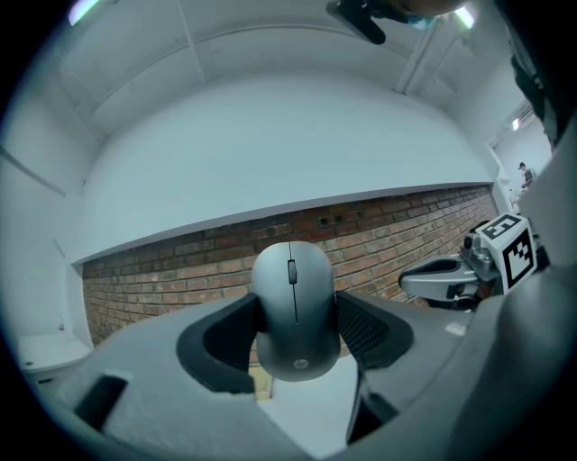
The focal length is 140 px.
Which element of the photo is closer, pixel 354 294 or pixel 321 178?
pixel 354 294

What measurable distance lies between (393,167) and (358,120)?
390 millimetres

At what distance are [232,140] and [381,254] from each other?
3.004 feet

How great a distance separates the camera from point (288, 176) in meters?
0.52

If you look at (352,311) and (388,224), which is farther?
(388,224)

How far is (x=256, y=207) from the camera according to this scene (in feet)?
1.56

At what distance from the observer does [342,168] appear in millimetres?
537

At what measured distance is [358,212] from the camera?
2.089 feet

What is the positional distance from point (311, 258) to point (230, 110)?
1.03 m

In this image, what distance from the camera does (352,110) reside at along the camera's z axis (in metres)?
0.69

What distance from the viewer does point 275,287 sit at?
8.2 centimetres

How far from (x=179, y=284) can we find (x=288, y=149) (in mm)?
803

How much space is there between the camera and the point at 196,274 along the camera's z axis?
531mm

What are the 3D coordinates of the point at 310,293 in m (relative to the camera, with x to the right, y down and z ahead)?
(0.012, 0.041, 0.080)

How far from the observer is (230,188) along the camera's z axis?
19.45 inches

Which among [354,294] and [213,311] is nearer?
[213,311]

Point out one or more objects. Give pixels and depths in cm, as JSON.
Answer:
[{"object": "computer mouse", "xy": [295, 311], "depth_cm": 7.6}]

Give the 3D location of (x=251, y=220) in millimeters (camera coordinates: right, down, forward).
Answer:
(-183, -41, 606)
